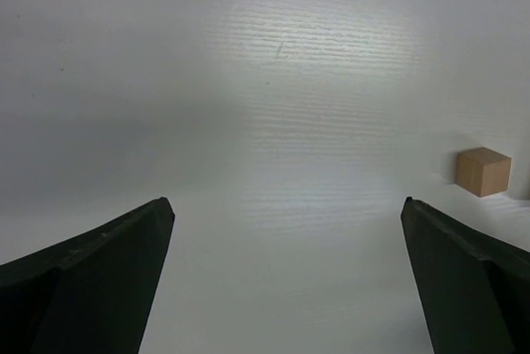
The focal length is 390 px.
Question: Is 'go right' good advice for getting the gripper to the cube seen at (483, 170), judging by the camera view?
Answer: Yes

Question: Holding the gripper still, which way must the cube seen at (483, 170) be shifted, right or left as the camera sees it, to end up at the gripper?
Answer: Left

